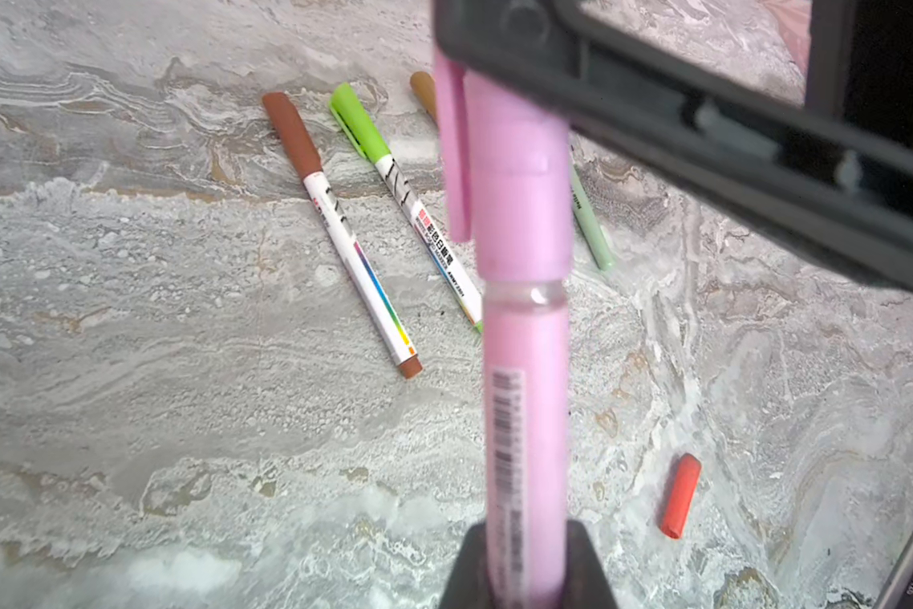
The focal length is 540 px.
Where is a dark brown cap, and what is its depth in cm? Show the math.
Pixel: (287, 123)
Endpoints: (272, 92), (312, 173)
Size in pixels = √((312 − 272)² + (173 − 92)²) = 90 px
Physical size ≈ 4.1 cm
Depth = focal length × physical size ÷ size in pixels = 540 × 4.1 ÷ 90 = 24.6 cm
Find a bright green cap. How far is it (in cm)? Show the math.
Pixel: (346, 106)
Endpoints: (335, 89), (378, 159)
Size in pixels = √((378 − 335)² + (159 − 89)²) = 82 px
Physical size ≈ 4.0 cm
Depth = focal length × physical size ÷ size in pixels = 540 × 4.0 ÷ 82 = 26.3 cm
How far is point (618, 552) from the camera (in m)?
0.276
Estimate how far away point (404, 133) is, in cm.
30.0
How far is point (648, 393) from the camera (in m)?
0.324
